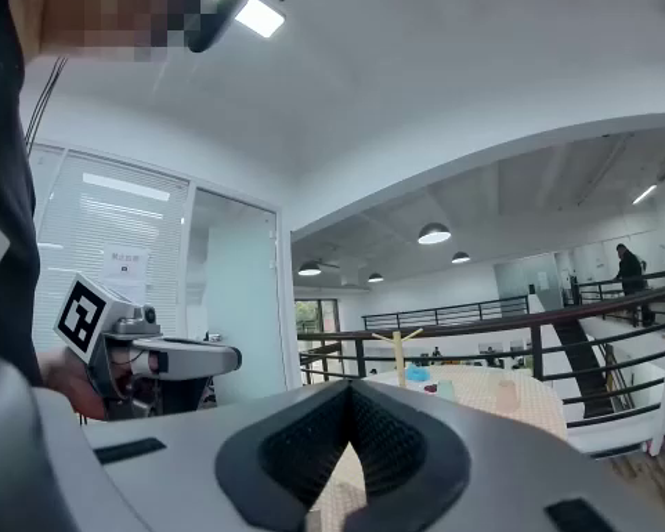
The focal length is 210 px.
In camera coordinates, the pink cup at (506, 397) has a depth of 0.49 metres.
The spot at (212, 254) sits 2.08 metres from the camera.
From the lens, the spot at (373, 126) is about 1.83 metres away.
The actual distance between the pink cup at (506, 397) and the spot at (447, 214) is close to 5.58 metres.
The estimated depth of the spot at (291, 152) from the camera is 2.59 metres.
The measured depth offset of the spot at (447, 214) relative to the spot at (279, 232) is 2.85 metres.
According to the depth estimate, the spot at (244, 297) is 2.13 metres from the camera.
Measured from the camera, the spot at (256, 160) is 2.15 metres away.
